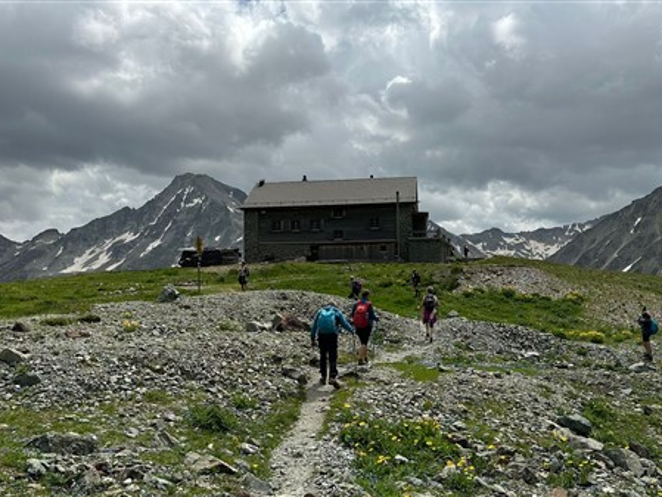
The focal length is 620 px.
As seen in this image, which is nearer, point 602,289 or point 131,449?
point 131,449

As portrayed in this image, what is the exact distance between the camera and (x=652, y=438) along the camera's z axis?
20.8 meters

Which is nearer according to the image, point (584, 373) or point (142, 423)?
point (142, 423)

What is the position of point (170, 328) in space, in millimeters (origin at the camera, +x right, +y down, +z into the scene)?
(-8771, 4365, 34386)

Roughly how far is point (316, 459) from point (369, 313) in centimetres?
1163

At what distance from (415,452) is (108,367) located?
1131cm

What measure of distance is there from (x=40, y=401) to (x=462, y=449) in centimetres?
1241

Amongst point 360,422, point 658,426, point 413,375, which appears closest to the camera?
point 360,422

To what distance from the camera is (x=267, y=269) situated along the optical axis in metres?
75.5

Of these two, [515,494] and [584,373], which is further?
[584,373]

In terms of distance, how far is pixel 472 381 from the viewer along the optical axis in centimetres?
2500

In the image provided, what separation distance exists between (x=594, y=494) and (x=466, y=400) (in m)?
7.27

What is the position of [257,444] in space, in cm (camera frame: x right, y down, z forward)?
(-205, 547, 1744)

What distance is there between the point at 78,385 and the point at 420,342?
22.7 m

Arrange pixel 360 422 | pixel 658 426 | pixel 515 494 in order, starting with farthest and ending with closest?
pixel 658 426 → pixel 360 422 → pixel 515 494

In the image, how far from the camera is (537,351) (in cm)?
3888

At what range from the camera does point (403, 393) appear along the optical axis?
22343mm

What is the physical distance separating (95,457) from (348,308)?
106ft

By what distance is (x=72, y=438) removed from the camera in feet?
49.6

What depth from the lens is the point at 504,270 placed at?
66.8 metres

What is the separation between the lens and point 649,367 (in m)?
33.3

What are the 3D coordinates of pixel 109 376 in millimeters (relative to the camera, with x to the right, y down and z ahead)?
(-7389, 4300, 21112)

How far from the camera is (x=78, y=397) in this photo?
19182 millimetres
